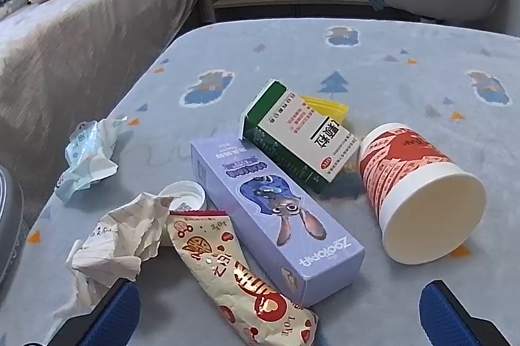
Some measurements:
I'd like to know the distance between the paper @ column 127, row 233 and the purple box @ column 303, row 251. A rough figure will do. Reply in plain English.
About 0.11m apart.
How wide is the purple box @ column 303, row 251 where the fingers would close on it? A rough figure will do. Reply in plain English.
Close to 0.05m.
